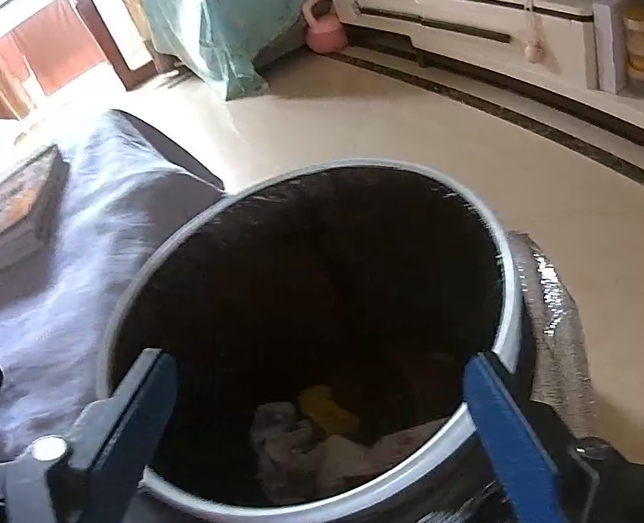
Q1. Is the bin at pixel (509, 311) nearer to the point the photo was taken from than the spot at pixel (548, 239)?
A. No
B. Yes
A1. B.

Q2. Is the spot at pixel (64, 451) nearer to the point the photo was taken from than the spot at pixel (201, 156)?
A. No
B. Yes
A2. B.

Q3. Is the spot at pixel (49, 254) nearer to the point the photo was taken from than the spot at pixel (313, 395)?
A. Yes
B. No
A3. B.

Q4. Is the spot at pixel (252, 226) nearer to the point the photo was taken from than the spot at pixel (565, 163)?
A. Yes
B. No
A4. A.

Q5. Length of the straight line joining the bin at pixel (509, 311) and the spot at pixel (49, 254)?
A. 345 mm
B. 75 mm
C. 161 mm
A5. A.

